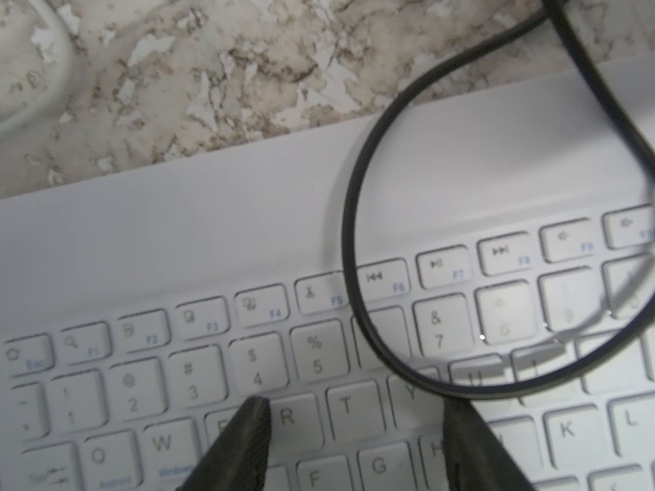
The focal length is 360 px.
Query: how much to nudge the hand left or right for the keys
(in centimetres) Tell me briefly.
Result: For the keys: 0.2 cm left.
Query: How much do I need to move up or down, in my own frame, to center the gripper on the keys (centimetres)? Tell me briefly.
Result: Roughly 0.6 cm up.
